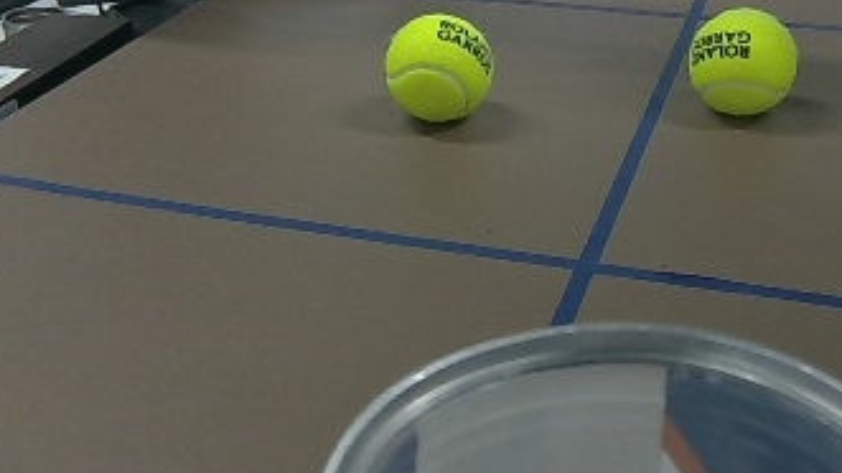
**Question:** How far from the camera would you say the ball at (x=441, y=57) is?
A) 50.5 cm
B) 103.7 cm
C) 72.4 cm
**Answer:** C

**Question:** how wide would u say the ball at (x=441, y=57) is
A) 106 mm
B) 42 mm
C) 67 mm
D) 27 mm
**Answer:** C

